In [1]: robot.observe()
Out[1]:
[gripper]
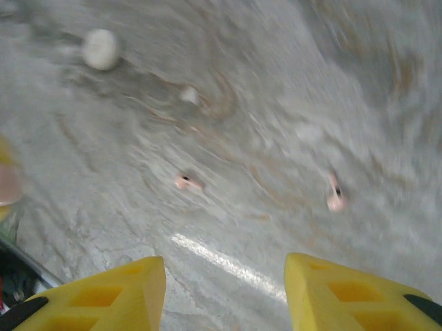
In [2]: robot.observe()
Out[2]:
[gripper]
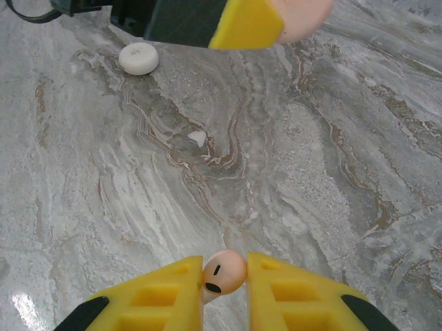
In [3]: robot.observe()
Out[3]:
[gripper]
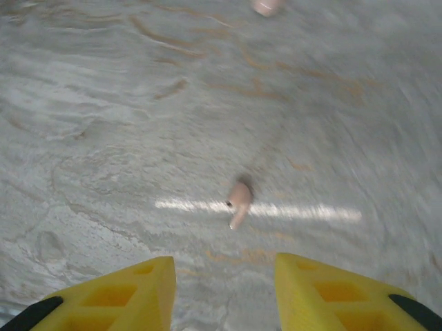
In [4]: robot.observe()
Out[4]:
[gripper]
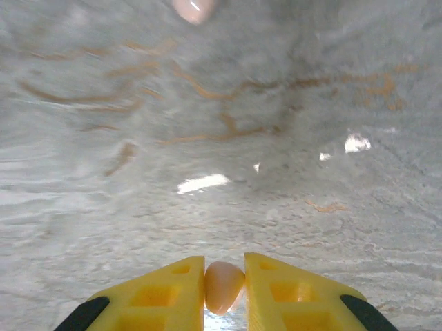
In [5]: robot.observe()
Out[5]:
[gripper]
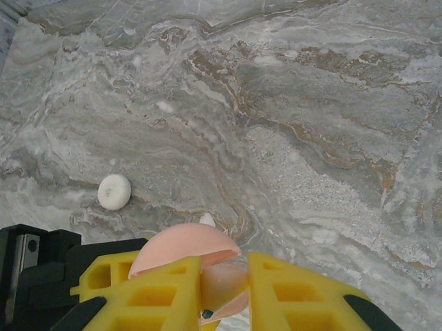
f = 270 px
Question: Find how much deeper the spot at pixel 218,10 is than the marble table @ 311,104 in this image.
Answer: ~9 cm

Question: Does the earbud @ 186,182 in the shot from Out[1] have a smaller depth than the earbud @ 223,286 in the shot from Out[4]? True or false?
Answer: False

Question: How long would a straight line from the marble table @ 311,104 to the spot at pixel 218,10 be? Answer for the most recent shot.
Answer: ~22 cm

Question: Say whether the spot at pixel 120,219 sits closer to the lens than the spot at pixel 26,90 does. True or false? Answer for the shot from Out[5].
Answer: True

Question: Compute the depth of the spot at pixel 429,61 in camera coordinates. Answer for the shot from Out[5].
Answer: ~28 cm

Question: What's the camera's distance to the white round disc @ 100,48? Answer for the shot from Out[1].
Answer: ~33 cm

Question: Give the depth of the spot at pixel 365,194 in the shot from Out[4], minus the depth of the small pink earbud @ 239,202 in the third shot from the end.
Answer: -7 cm

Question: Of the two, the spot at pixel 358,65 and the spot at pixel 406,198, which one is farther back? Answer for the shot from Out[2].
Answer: The spot at pixel 358,65

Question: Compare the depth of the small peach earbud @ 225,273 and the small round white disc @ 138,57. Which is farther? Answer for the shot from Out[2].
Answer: The small round white disc

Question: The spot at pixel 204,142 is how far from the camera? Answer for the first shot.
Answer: ~29 cm

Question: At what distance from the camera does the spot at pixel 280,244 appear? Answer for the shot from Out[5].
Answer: ~29 cm

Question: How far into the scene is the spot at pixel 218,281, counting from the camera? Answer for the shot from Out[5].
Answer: ~9 cm

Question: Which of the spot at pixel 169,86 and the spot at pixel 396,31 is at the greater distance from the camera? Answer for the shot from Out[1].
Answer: The spot at pixel 169,86

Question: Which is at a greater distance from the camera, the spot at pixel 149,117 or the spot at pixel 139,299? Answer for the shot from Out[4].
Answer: The spot at pixel 149,117

